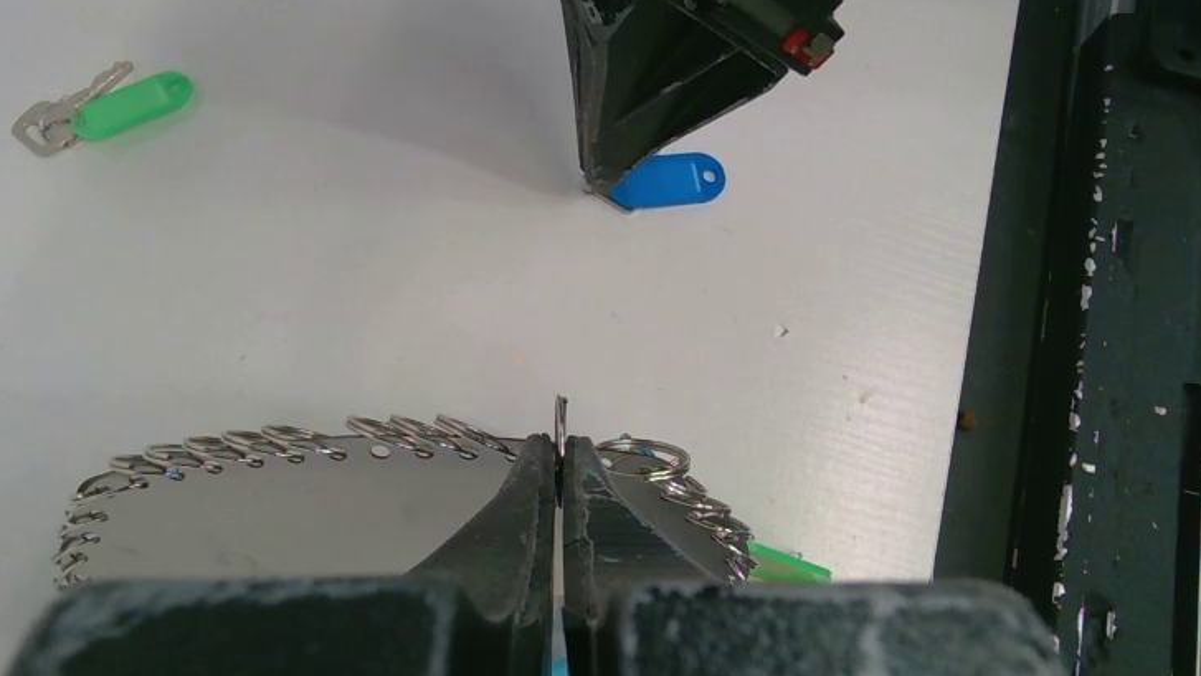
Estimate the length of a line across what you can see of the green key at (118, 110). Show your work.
Actual size ≈ 4.8 cm
Opposite edges: (73, 127), (191, 83)
Apparent size = √((191 - 73)² + (127 - 83)²) = 126 px
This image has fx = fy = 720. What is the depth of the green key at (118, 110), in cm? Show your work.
Depth = focal length × actual size / apparent size = 720 × 4.8 / 126 = 27.4 cm
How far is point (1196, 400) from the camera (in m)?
0.263
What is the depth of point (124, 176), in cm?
28.2
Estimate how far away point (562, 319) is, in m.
0.268
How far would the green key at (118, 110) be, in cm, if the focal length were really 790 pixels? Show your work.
Depth = focal length × actual size / apparent size = 790 × 4.8 / 126 = 30.1 cm
